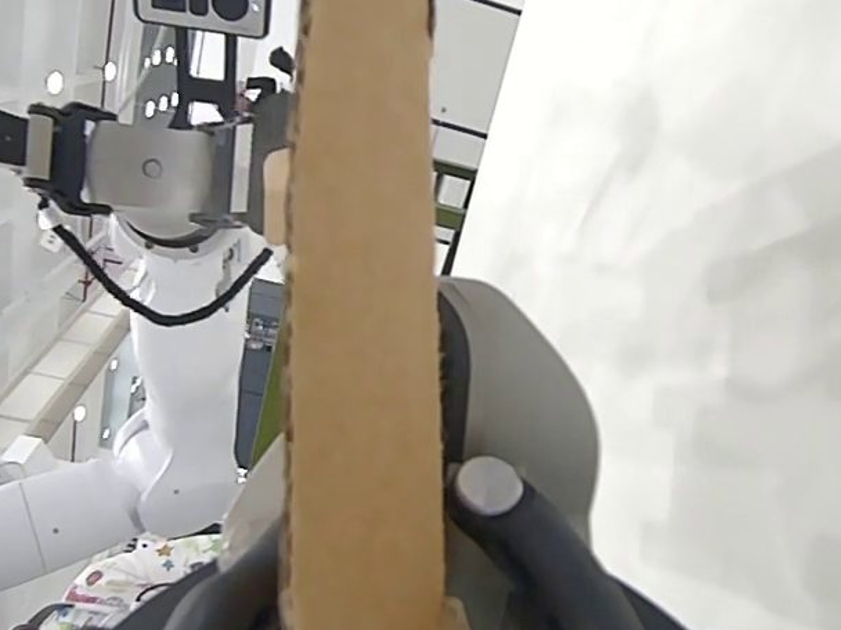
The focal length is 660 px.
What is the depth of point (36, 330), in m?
6.06
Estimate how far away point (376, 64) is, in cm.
8.7
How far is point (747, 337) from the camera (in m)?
0.24
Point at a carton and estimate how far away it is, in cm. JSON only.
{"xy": [361, 247], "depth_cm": 8.0}
